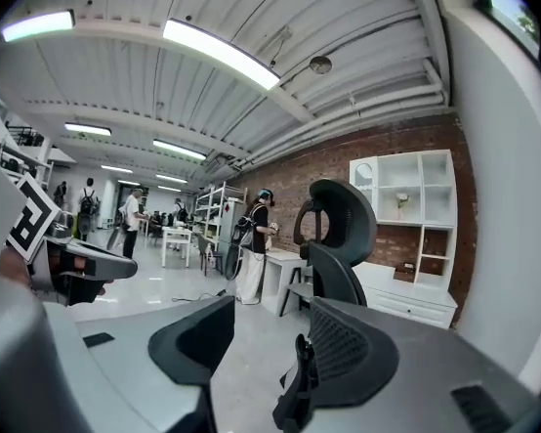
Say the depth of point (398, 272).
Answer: 1.017 m
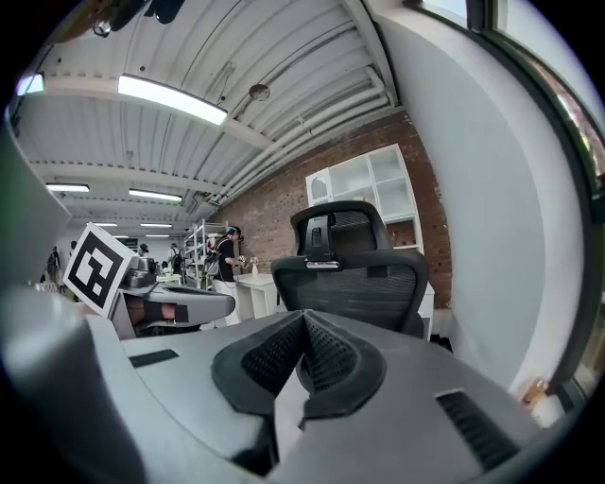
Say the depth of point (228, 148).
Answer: 2.051 m
